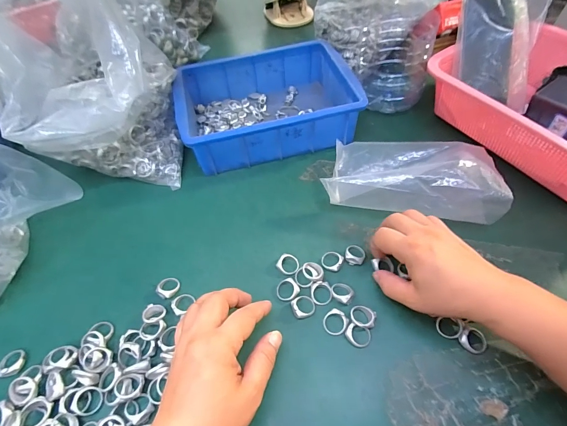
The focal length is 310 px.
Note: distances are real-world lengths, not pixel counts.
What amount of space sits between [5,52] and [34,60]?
0.525ft

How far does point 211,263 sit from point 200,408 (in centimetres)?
16.6

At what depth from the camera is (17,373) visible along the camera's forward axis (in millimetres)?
297

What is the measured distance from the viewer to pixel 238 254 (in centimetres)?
36.2

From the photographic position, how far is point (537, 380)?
0.896ft

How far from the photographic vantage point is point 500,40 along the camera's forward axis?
41.0 centimetres

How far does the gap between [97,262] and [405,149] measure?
15.89 inches

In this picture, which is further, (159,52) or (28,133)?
(159,52)

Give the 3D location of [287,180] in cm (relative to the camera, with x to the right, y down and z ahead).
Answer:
(0.5, -4.4, 42.9)

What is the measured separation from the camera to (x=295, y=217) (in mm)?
392

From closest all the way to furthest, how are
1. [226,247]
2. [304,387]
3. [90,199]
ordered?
[304,387], [226,247], [90,199]

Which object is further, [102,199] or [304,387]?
[102,199]

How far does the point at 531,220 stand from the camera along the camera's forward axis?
1.186 feet

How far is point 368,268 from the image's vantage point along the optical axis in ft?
1.122

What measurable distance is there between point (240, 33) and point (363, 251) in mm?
856

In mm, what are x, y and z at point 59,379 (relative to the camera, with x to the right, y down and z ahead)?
(-203, 151, 285)

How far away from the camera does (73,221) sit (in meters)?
0.392

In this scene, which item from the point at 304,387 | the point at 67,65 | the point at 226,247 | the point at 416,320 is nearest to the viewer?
the point at 304,387

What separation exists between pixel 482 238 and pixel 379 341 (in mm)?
175

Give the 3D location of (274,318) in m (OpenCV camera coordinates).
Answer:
(-0.009, 0.107, 0.317)

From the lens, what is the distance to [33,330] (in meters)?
0.326

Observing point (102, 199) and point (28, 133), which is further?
point (102, 199)

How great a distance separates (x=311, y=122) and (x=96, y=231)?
0.993ft
